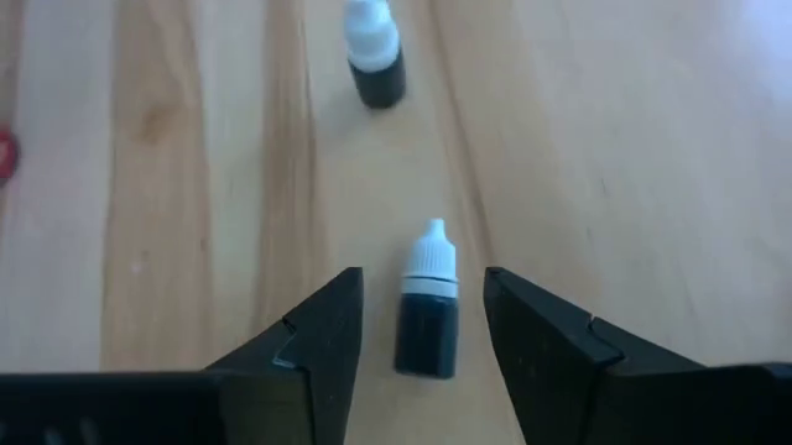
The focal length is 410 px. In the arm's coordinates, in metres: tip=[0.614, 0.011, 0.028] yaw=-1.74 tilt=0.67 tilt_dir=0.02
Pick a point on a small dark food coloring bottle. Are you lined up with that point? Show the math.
Small dark food coloring bottle: at (427, 333)
Going straight down, the gripper lands at: (436, 296)
Gap right in the image ≈ -0.003 m
Gap up in the image ≈ -0.011 m
Image right, in the arm's axes = (cos(yaw), sin(yaw)) = (cos(-1.74), sin(-1.74)) = (-0.168, -0.986)
Image up, in the arm's axes = (-sin(yaw), cos(yaw)) = (0.986, -0.168)
Move = gap right × image right + gap up × image up = -0.003 × (-0.168, -0.986) + (-0.011) × (0.986, -0.168) = (-0.010, 0.005) m
New position = tip + move = (0.614, 0.011) + (-0.010, 0.005) = (0.604, 0.016) m
Length of the move = √((-0.010)² + 0.005²) = 0.011 m
Lined up (within 0.02 m)? 0.011 < 0.02, so yes
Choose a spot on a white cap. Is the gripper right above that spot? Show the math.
White cap: at (369, 26)
Going straight down, the gripper lands at: (436, 296)
Gap right in the image ≈ -0.017 m
Gap up in the image ≈ 0.078 m
Image right, in the arm's axes = (cos(yaw), sin(yaw)) = (cos(-1.74), sin(-1.74)) = (-0.168, -0.986)
Image up, in the arm's axes = (-sin(yaw), cos(yaw)) = (0.986, -0.168)
Move = gap right × image right + gap up × image up = -0.017 × (-0.168, -0.986) + 0.078 × (0.986, -0.168) = (0.080, 0.004) m
New position = tip + move = (0.614, 0.011) + (0.080, 0.004) = (0.694, 0.015) m
Length of the move = √(0.080² + 0.004²) = 0.080 m
Lined up (within 0.02 m)? 0.080 ≥ 0.02, so no
